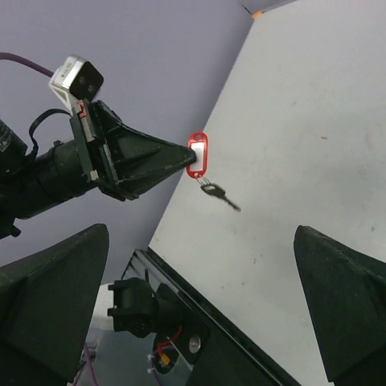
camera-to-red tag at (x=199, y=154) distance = 321 millimetres
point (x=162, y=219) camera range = 842 millimetres
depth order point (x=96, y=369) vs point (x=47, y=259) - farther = point (x=96, y=369)
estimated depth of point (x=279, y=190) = 554 millimetres
